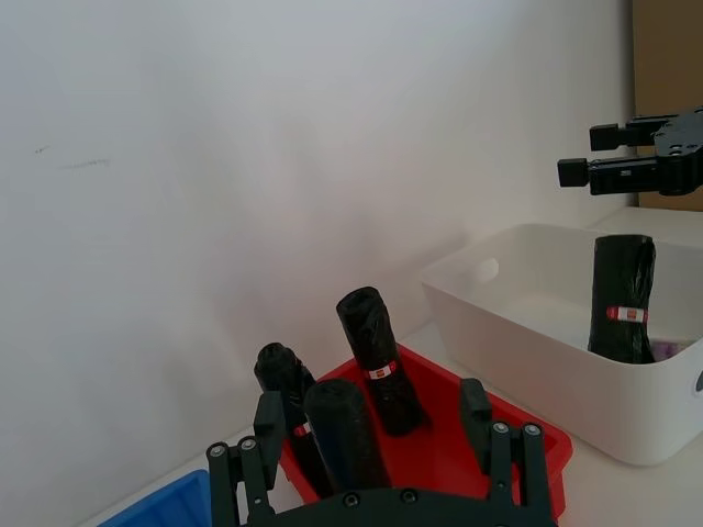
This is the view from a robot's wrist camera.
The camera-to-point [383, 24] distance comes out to 535 millimetres.
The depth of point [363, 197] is 565 millimetres.
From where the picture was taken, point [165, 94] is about 434 millimetres away.
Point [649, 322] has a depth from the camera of 481 millimetres.
